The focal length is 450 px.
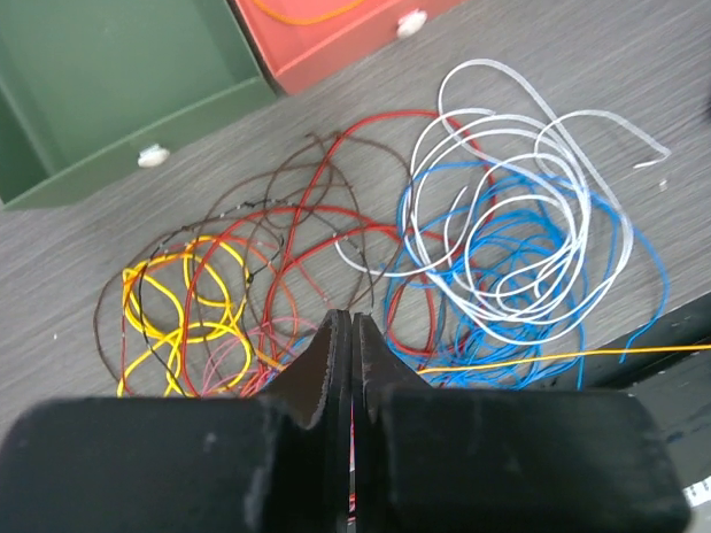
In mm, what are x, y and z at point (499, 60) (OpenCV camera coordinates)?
(104, -149, 321)

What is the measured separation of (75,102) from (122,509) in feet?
1.24

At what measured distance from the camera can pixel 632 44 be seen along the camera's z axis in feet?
1.04

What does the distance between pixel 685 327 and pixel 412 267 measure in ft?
0.76

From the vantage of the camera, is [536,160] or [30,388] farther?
[30,388]

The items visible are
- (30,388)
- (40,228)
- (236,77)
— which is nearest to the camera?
(236,77)

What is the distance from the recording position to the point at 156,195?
1.114ft

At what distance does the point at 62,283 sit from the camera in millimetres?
352

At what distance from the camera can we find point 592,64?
321 millimetres

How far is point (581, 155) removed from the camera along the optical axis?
0.33 meters

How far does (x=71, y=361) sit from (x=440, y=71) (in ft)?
1.20

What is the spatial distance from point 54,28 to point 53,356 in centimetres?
24.7

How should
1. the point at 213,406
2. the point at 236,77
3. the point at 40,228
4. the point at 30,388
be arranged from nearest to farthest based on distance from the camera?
the point at 213,406
the point at 236,77
the point at 40,228
the point at 30,388

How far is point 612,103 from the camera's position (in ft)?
1.07

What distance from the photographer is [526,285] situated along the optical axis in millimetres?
312

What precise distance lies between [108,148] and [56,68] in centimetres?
11.5

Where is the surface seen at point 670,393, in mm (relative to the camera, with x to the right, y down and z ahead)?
(259, 104, 363)

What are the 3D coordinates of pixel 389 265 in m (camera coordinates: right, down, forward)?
(0.027, 0.000, 0.346)

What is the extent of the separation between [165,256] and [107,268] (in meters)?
0.05

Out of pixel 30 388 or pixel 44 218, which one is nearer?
pixel 44 218

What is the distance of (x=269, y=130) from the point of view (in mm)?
331

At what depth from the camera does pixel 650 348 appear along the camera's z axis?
0.36m
